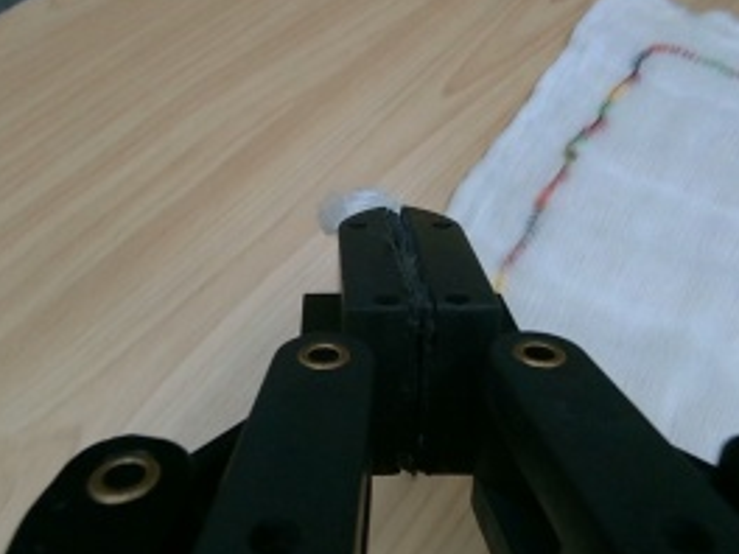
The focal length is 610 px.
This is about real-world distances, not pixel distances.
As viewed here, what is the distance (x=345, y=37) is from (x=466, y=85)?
56mm

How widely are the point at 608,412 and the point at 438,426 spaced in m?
0.03

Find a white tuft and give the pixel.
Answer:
(359, 205)

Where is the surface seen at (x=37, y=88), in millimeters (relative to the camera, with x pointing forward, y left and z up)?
(240, 134, 76)

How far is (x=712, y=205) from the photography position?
0.21 meters

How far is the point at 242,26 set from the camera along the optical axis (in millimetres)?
258

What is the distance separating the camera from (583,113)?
0.755 ft

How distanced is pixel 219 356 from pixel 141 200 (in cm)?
6.9

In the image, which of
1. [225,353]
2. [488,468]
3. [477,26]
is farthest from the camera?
[477,26]

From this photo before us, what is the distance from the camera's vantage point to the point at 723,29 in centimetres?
25.5

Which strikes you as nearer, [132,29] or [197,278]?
[197,278]

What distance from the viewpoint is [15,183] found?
214 mm

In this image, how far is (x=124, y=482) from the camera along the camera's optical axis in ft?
0.20

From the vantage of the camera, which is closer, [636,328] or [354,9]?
[636,328]

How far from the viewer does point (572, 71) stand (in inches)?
9.53

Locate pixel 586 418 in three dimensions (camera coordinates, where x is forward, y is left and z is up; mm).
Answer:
(66, -23, -15)

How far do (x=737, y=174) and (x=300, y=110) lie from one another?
15.8 centimetres

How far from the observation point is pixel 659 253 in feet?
0.65
